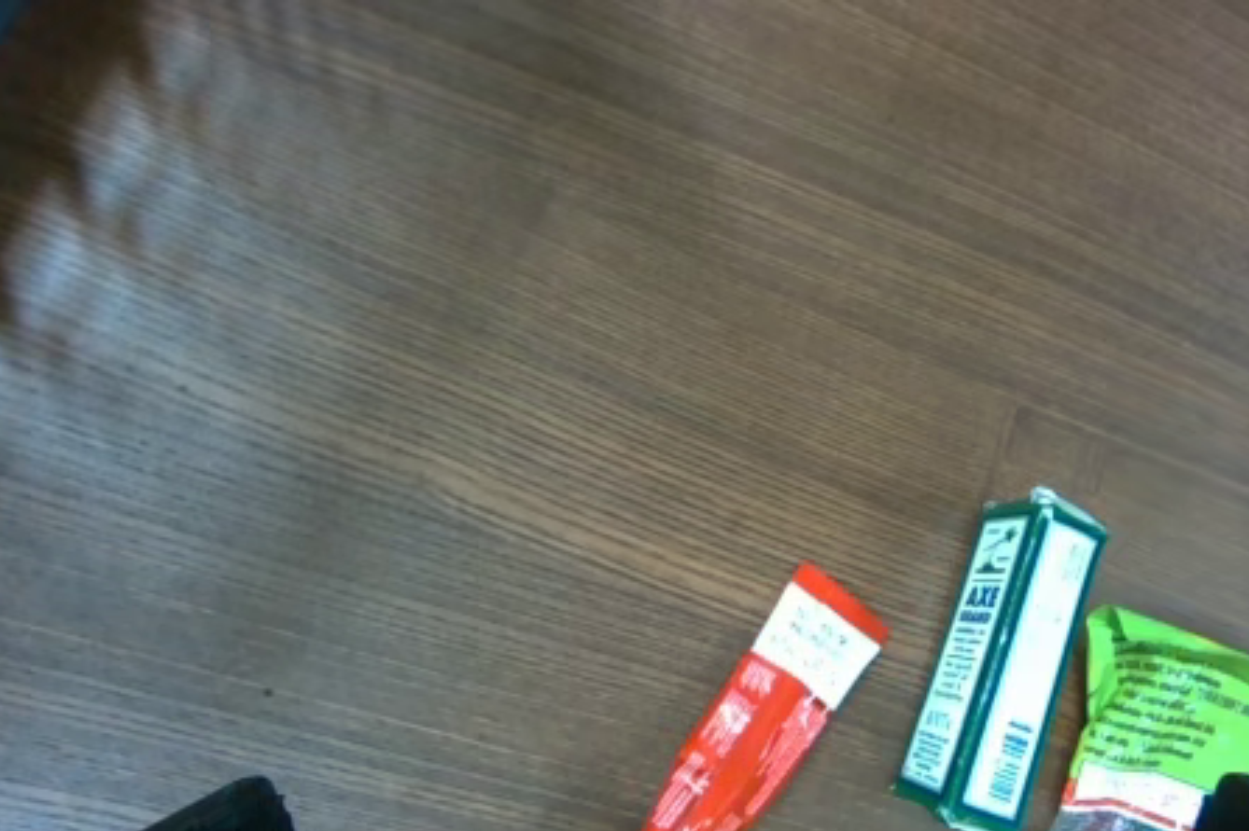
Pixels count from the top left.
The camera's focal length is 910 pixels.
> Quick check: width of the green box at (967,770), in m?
0.035 metres
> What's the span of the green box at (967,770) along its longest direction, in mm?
97 millimetres
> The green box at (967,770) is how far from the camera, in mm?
248 millimetres
